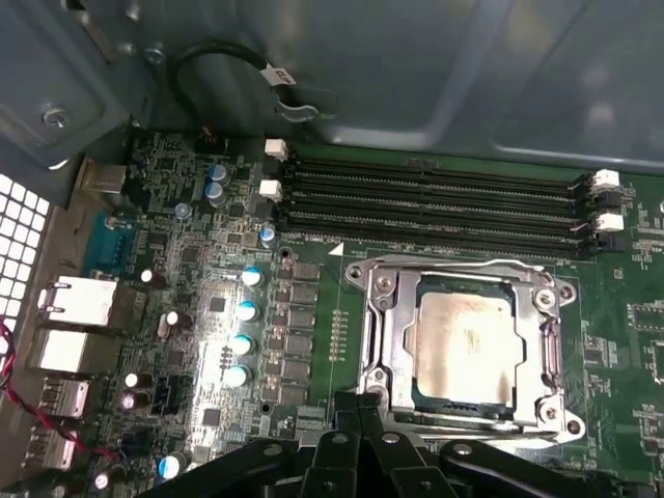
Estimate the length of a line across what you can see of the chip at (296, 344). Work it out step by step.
Actual size ≈ 1.1 cm
Opposite edges: (285, 344), (311, 344)
Size in pixels = 311 - 285 = 26 px
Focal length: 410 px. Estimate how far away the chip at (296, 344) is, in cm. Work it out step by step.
Distance from the camera = focal length · actual size / size in pixels = 410 · 1.1 / 26 = 17.3 cm
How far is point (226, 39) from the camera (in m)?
0.146
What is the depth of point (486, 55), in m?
0.141
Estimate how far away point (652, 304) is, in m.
0.182
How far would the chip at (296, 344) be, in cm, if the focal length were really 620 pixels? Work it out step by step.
Distance from the camera = focal length · actual size / size in pixels = 620 · 1.1 / 26 = 26.2 cm
